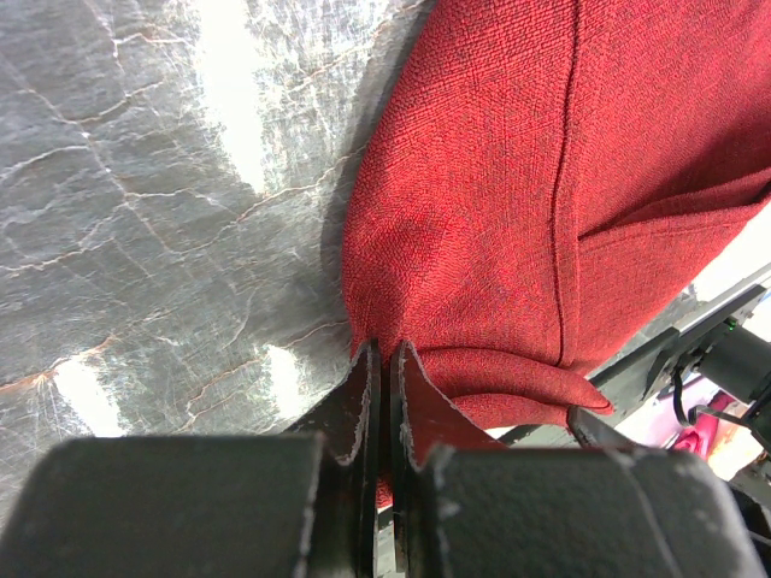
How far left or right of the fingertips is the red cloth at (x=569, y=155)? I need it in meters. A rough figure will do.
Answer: It comes to 0.07 meters to the right.
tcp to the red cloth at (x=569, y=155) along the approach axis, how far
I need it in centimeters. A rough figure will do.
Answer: Roughly 7 centimeters ahead of the tips.
